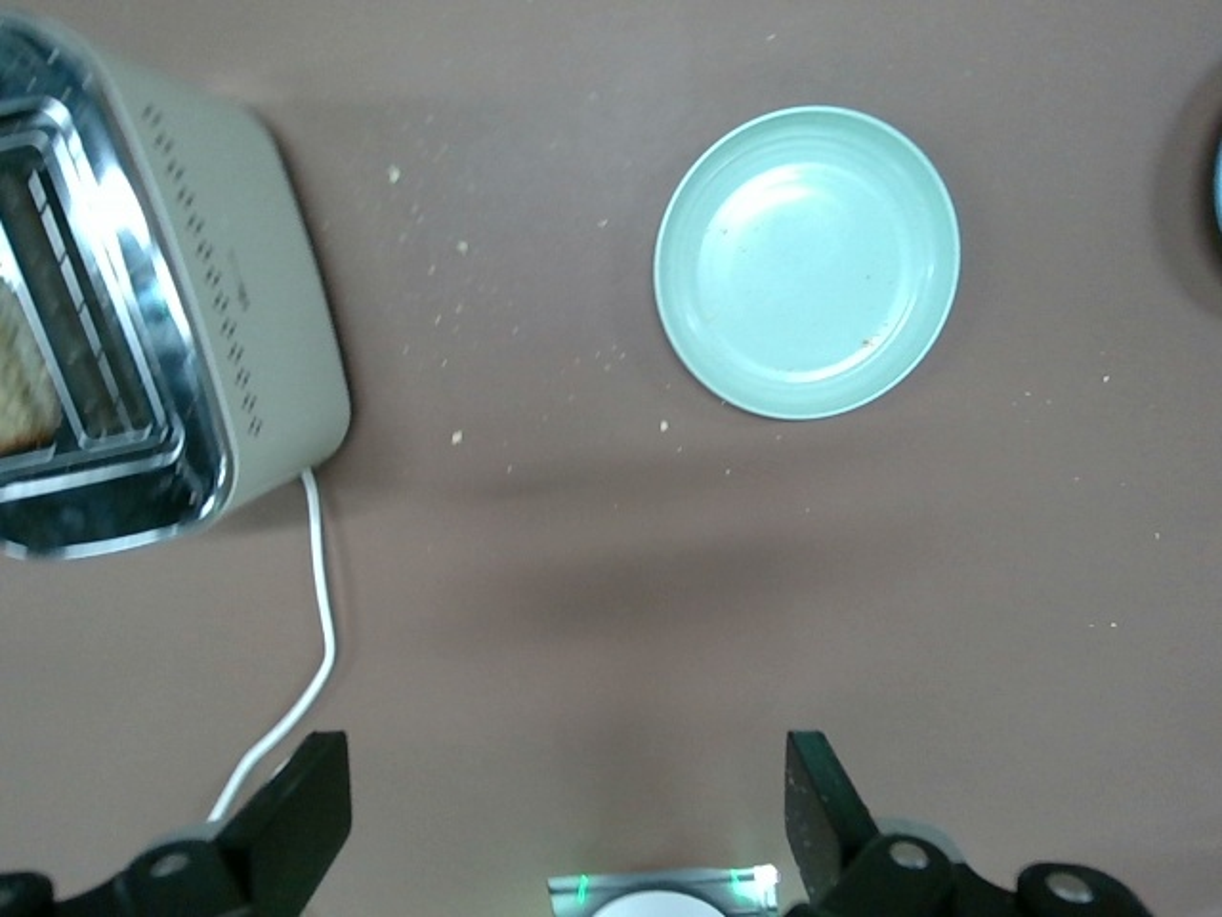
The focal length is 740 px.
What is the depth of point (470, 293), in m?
0.517
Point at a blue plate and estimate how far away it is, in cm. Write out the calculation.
Pixel: (808, 253)
Edges: (667, 332), (945, 193)
Span in pixels = sqrt((945 - 667)^2 + (332 - 193)^2) = 311 px
True span ≈ 19.8 cm
Distance = focal length * true span / span in pixels = 740 * 19.8 / 311 = 47.1 cm
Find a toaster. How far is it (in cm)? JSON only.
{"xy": [172, 371], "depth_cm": 35.5}
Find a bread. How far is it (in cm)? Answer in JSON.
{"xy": [27, 390], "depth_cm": 36.2}
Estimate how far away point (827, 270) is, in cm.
49.9
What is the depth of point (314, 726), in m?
0.607
